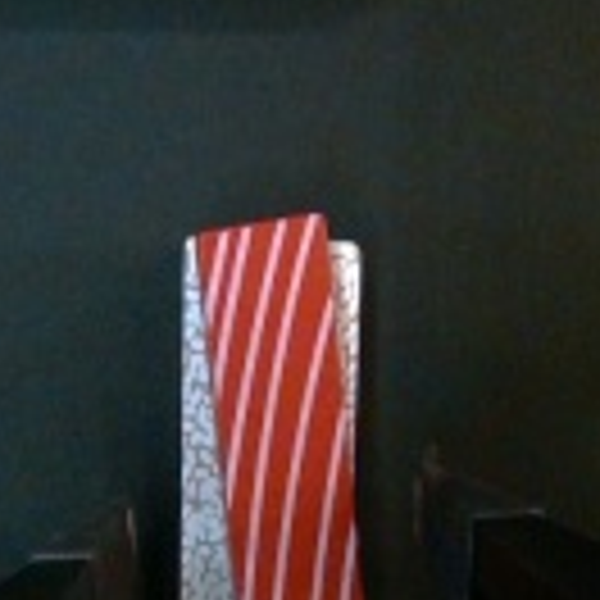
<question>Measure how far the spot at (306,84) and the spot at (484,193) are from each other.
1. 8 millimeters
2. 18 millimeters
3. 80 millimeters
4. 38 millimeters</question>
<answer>4</answer>
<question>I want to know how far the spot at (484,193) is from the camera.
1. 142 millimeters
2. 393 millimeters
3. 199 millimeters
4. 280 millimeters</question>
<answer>1</answer>
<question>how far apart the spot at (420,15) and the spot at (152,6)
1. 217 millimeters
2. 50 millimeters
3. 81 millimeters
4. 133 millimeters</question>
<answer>2</answer>
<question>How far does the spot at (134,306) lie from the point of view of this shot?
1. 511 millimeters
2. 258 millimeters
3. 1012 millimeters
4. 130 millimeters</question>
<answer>4</answer>
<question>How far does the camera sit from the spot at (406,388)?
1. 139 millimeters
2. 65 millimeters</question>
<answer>1</answer>
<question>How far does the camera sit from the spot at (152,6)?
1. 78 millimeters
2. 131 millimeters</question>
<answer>2</answer>
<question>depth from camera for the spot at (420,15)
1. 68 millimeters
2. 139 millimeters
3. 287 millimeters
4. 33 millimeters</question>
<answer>2</answer>
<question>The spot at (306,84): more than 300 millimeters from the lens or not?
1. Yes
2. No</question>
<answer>2</answer>
